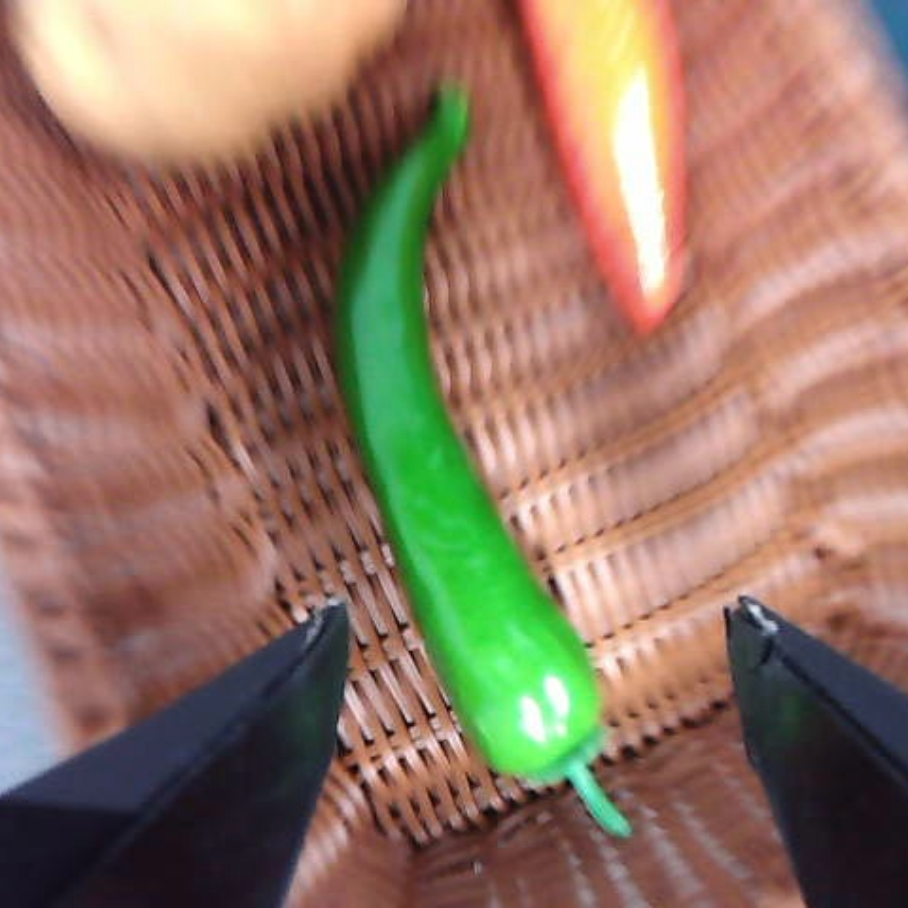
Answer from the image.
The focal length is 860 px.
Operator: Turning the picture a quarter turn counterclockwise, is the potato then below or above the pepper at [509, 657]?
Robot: below
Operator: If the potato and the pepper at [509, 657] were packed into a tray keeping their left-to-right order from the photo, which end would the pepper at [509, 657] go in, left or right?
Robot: right
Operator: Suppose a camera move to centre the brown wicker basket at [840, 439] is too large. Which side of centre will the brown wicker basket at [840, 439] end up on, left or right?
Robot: left
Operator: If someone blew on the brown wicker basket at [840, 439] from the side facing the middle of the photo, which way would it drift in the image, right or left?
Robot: right
